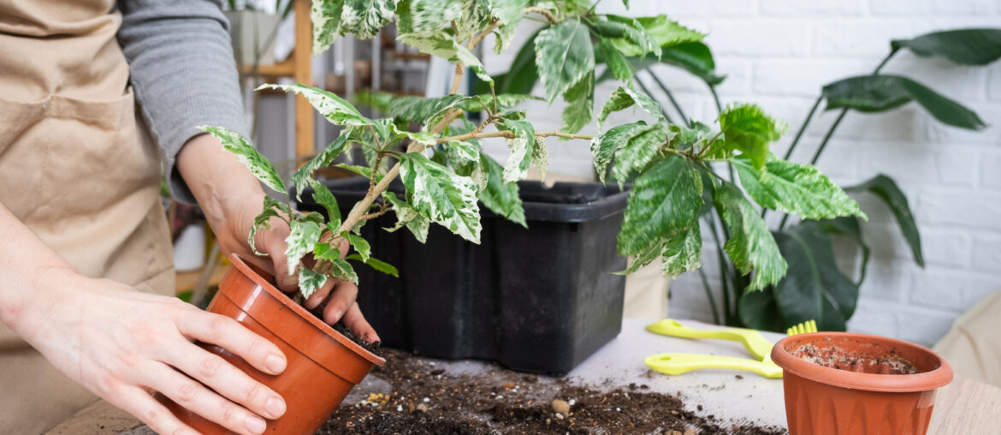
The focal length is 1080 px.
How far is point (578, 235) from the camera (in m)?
1.031
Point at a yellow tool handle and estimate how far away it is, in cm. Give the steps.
Location: (708, 363)
Edge pixels: (643, 360), (781, 368)
Apparent size = √((781 - 643)² + (368 - 360)²) = 138 px
Physical size ≈ 13.6 cm
Distance from the camera = focal length · physical size / apparent size = 1080 · 13.6 / 138 = 106.4 cm
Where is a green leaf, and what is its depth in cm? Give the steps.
Location: (896, 98)
Edge pixels: (824, 86), (986, 124)
Apparent size = √((986 - 824)² + (124 - 86)²) = 166 px
Physical size ≈ 24.8 cm
Distance from the camera = focal length · physical size / apparent size = 1080 · 24.8 / 166 = 161.3 cm
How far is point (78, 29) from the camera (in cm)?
100.6
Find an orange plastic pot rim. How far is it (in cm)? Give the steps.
Location: (861, 378)
Edge pixels: (772, 356), (950, 378)
Apparent size = √((950 - 772)² + (378 - 356)²) = 179 px
Physical size ≈ 13.6 cm
Distance from the camera = focal length · physical size / apparent size = 1080 · 13.6 / 179 = 82.1 cm
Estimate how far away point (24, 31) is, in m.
0.963
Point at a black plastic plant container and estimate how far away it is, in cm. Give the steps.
Location: (500, 280)
Edge pixels: (359, 283), (624, 277)
Apparent size = √((624 - 359)² + (283 - 277)²) = 265 px
Physical size ≈ 26.8 cm
Distance from the camera = focal length · physical size / apparent size = 1080 · 26.8 / 265 = 109.2 cm
